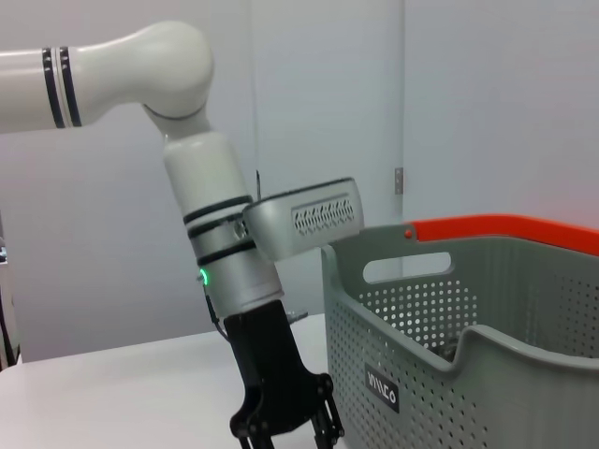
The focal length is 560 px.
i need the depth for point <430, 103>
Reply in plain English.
Point <430, 103> has a depth from the camera of 848 millimetres.
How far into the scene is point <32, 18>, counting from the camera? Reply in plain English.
Point <32, 18> lies at roughly 796 millimetres from the camera.
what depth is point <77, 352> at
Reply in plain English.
The camera sees point <77, 352> at a depth of 907 millimetres.
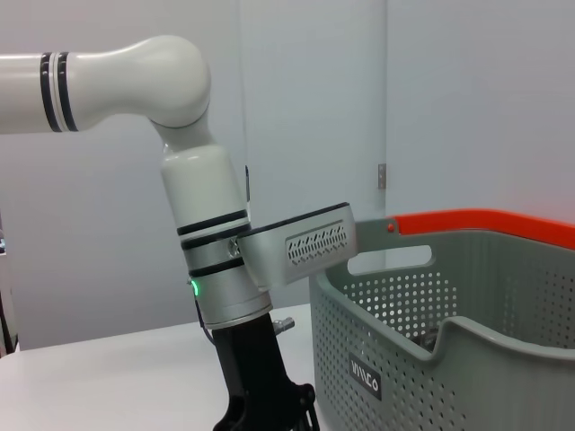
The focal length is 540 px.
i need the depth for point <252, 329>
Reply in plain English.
Point <252, 329> has a depth from the camera of 405 millimetres.
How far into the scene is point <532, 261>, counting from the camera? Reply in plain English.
Point <532, 261> lies at roughly 610 millimetres from the camera.
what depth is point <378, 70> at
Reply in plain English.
The camera sees point <378, 70> at a depth of 923 millimetres.
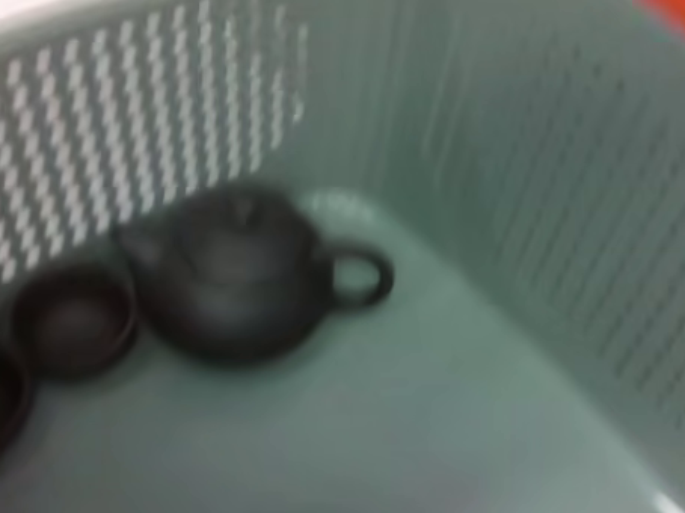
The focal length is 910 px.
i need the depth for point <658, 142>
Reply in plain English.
Point <658, 142> has a depth from the camera of 307 millimetres.
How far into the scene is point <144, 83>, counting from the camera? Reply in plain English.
Point <144, 83> lies at roughly 356 millimetres from the camera.
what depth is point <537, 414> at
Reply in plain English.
The camera sees point <537, 414> at a depth of 394 millimetres.
